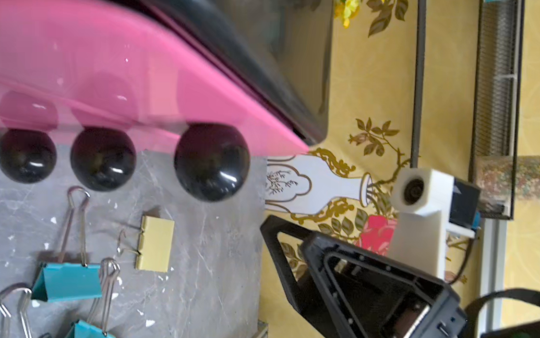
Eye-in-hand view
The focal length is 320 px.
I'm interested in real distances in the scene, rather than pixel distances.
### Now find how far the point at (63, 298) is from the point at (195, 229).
Approximately 226 mm.

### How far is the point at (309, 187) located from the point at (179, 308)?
Best guess: 436 mm.

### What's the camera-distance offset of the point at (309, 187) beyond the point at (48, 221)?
Roughly 546 mm farther from the camera.

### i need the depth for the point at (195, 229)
Looks like 417 mm.

